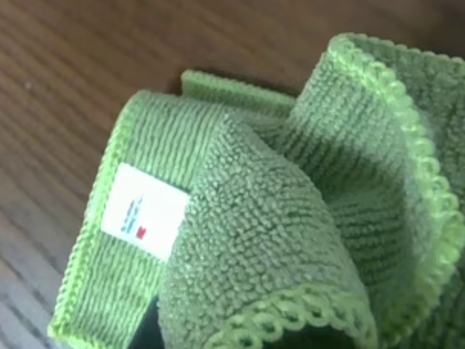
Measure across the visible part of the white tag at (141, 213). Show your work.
Actual size ≈ 2.0 cm
Endpoints: (128, 242), (158, 180)
Size in the image = √((158 − 128)² + (242 − 180)²) = 69 px
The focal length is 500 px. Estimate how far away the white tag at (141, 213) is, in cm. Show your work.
Depth = focal length × actual size ÷ size in the image = 500 × 2.0 ÷ 69 = 14.5 cm
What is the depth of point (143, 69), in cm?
17.1
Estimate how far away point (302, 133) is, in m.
0.102
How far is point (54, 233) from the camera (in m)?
0.172
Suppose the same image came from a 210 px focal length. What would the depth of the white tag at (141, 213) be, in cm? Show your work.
Depth = focal length × actual size ÷ size in the image = 210 × 2.0 ÷ 69 = 6.1 cm
